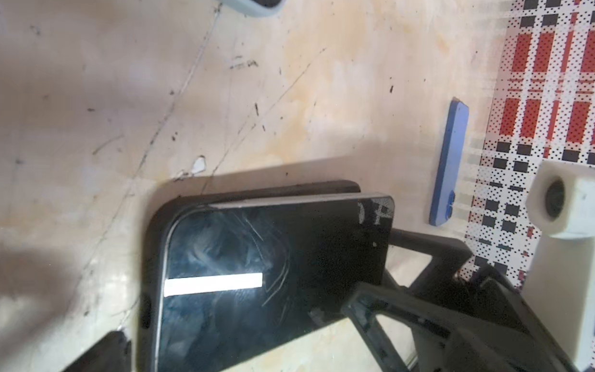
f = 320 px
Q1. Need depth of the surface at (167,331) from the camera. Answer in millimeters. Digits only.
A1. 123

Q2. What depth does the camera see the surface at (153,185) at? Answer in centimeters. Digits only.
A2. 11

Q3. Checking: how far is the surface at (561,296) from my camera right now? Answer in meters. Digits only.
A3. 0.17

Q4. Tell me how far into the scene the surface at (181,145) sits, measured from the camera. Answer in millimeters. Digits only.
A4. 120

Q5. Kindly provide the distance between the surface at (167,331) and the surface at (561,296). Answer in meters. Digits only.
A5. 0.18

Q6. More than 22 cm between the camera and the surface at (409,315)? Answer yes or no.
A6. No

